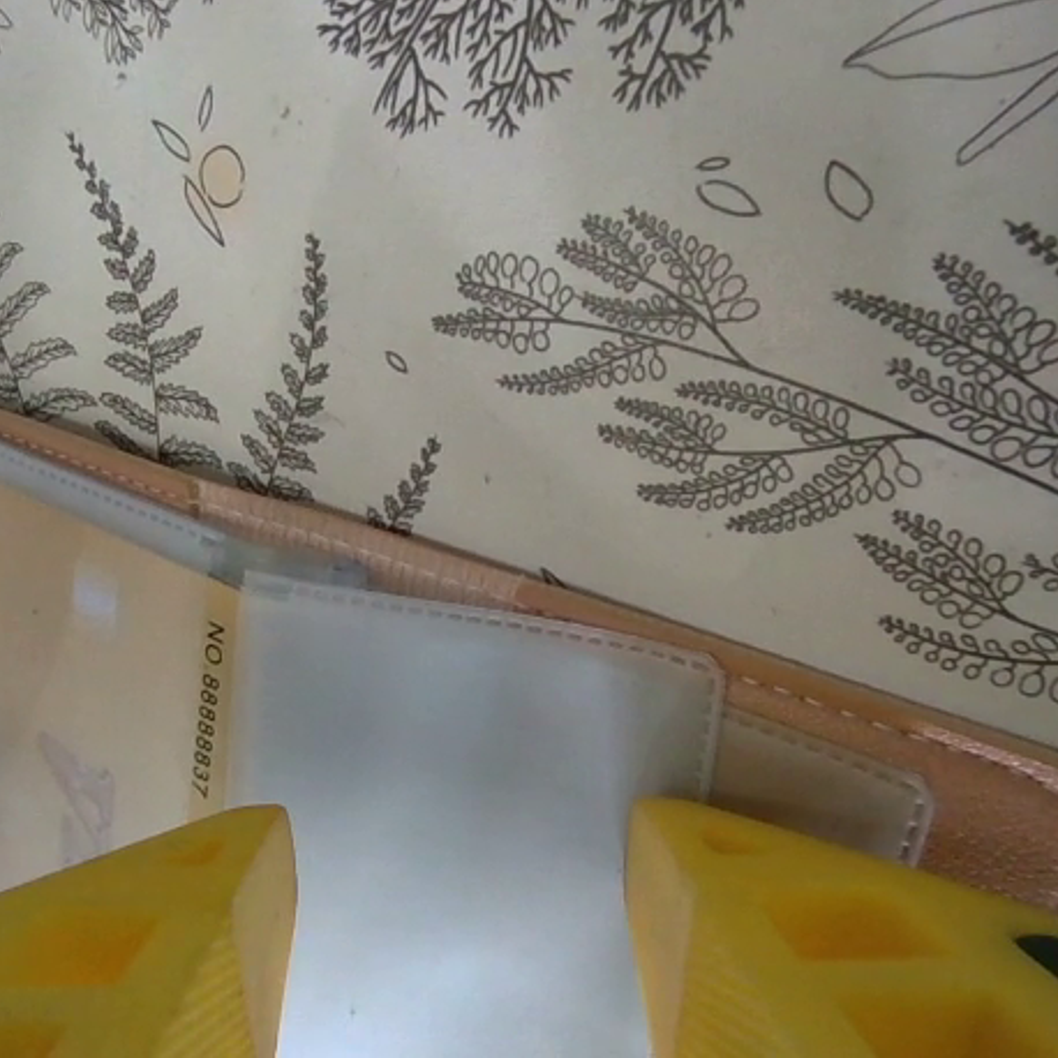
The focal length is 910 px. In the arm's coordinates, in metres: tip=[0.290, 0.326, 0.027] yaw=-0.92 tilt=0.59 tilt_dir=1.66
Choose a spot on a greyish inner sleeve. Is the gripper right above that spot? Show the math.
Greyish inner sleeve: pixel (467, 747)
Spot straight below the gripper: (490, 819)
Offset right in the image ~ -0.003 m
Offset up in the image ~ 0.008 m
Image right, in the arm's axes = (cos(yaw), sin(yaw)) = (cos(-0.92), sin(-0.92)) = (0.606, -0.796)
Image up, in the arm's axes = (-sin(yaw), cos(yaw)) = (0.796, 0.606)
Move = offset right * image right + offset up * image up = -0.003 * (0.606, -0.796) + 0.008 * (0.796, 0.606) = (0.005, 0.007) m
New position = tip + move = (0.290, 0.326) + (0.005, 0.007) = (0.295, 0.333) m
Distance to move = sqrt(0.005**2 + 0.007**2) = 0.009 m
Lined up (within 0.02 m)? 0.009 < 0.02, so yes
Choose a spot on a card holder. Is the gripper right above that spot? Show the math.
Card holder: pixel (1010, 800)
Spot straight below the gripper: (490, 819)
Offset right in the image ~ 0.048 m
Offset up in the image ~ 0.011 m
Image right, in the arm's axes = (cos(yaw), sin(yaw)) = (cos(-0.92), sin(-0.92)) = (0.606, -0.796)
Image up, in the arm's axes = (-sin(yaw), cos(yaw)) = (0.796, 0.606)
Move = offset right * image right + offset up * image up = 0.048 * (0.606, -0.796) + 0.011 * (0.796, 0.606) = (0.038, -0.032) m
New position = tip + move = (0.290, 0.326) + (0.038, -0.032) = (0.328, 0.294) m
Distance to move = sqrt(0.038**2 + (-0.032)**2) = 0.050 m
Lined up (within 0.02 m)? 0.050 >= 0.02, so no
